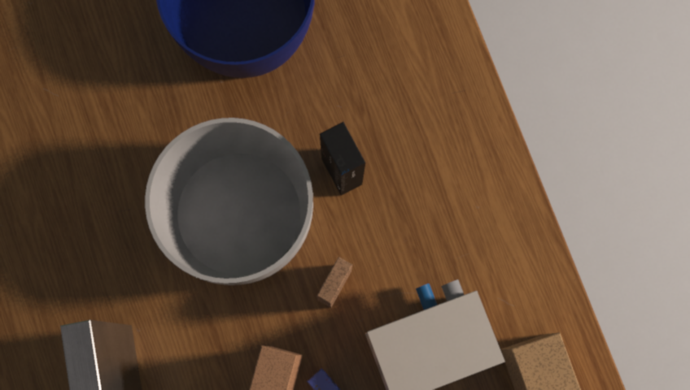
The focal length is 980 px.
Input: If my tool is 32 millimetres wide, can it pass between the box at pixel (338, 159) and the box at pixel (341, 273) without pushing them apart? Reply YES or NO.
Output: YES
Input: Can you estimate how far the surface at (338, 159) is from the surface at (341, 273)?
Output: roughly 95 millimetres
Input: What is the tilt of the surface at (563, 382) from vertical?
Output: roughly 90 degrees
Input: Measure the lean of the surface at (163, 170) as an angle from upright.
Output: roughly 1 degree
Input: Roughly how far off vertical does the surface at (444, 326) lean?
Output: roughly 90 degrees
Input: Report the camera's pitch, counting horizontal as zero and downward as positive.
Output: roughly 81 degrees
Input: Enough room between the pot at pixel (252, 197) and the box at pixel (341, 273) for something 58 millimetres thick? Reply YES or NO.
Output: NO
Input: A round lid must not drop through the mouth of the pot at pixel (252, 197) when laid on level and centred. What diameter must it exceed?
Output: roughly 130 millimetres
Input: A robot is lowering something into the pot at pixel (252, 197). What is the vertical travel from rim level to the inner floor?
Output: roughly 83 millimetres
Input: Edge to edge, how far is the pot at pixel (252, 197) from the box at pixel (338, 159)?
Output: roughly 21 millimetres
